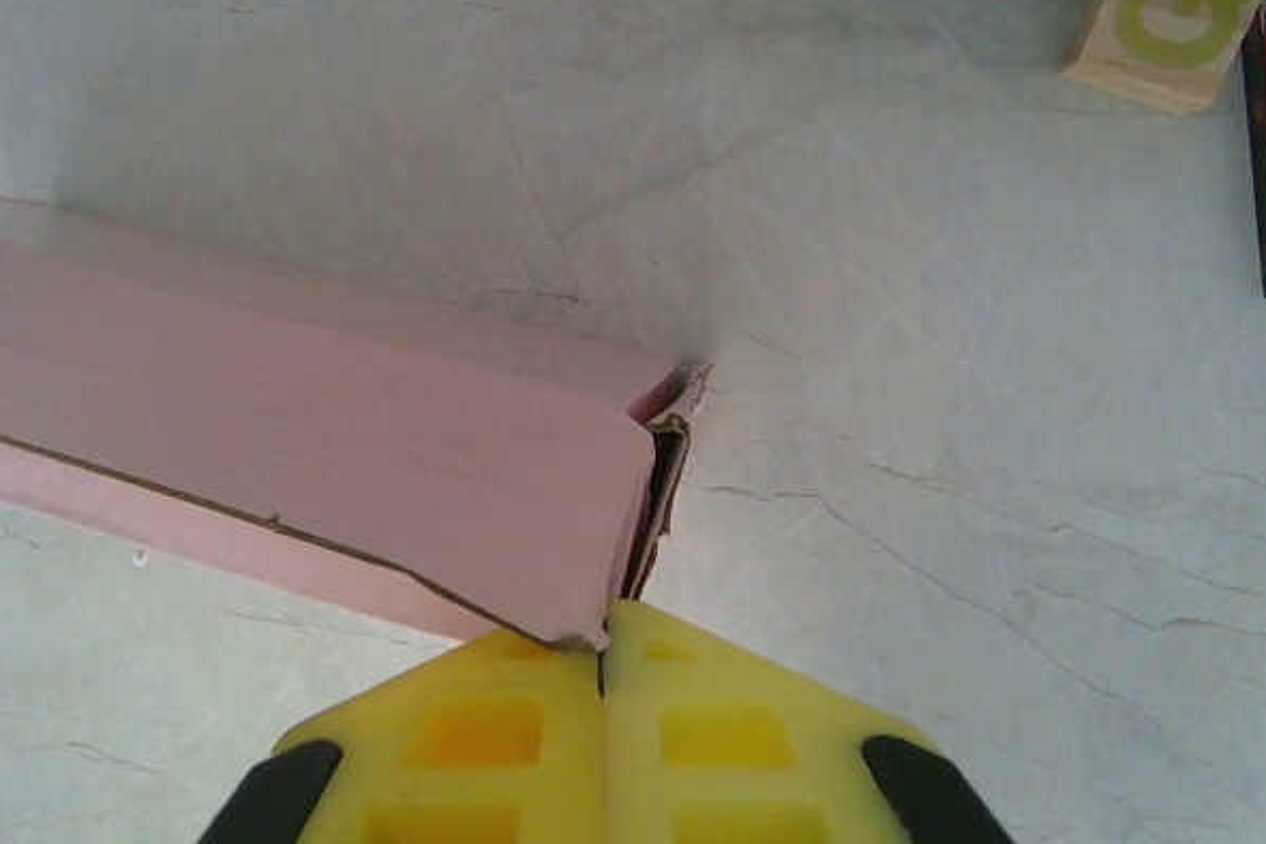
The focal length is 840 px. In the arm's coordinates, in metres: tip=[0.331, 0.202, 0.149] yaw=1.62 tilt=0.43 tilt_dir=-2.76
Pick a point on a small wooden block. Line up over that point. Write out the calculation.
Small wooden block: pixel (1174, 13)
Going straight down, the gripper lands at: (671, 437)
Offset right in the image ≈ 0.112 m
Offset up in the image ≈ 0.100 m
Image right, in the arm's axes = (cos(yaw), sin(yaw)) = (cos(1.62), sin(1.62)) = (-0.049, 0.999)
Image up, in the arm's axes = (-sin(yaw), cos(yaw)) = (-0.999, -0.049)
Move = offset right × image right + offset up × image up = 0.112 × (-0.049, 0.999) + 0.100 × (-0.999, -0.049) = (-0.105, 0.107) m
Goal = tip + move = (0.331, 0.202) + (-0.105, 0.107) = (0.226, 0.309) m
Distance to move = √((-0.105)² + 0.107²) = 0.150 m
Already lined up (within 0.02 m)? 0.150 ≥ 0.02, so no
